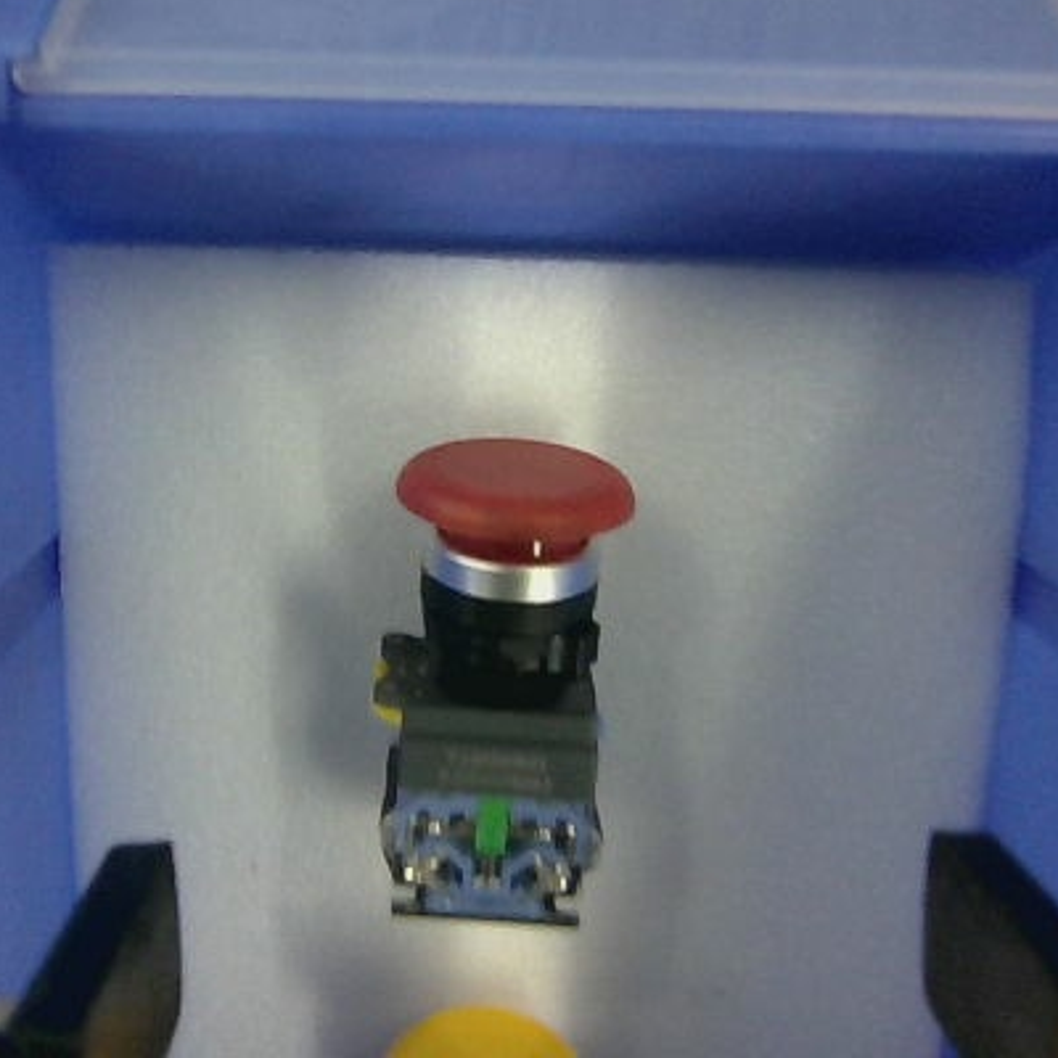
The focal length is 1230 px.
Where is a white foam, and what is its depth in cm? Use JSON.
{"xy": [815, 429], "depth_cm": 22.1}
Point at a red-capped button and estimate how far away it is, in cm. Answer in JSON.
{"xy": [506, 501], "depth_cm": 19.1}
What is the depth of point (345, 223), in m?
0.206
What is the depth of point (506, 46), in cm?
17.4
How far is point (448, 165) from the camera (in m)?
0.183
